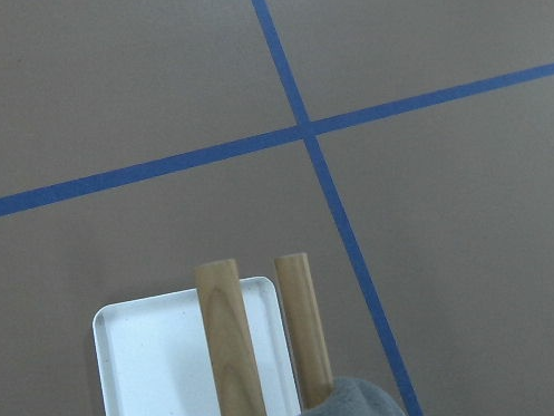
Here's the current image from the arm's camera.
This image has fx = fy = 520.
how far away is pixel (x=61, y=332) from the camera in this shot approx. 26.8 cm
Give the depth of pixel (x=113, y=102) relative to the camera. approx. 31.0 cm
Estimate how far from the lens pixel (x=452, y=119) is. approx. 40.6 cm
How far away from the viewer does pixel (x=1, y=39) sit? approx. 29.5 cm
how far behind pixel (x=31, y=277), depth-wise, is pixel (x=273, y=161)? approx. 7.1 cm
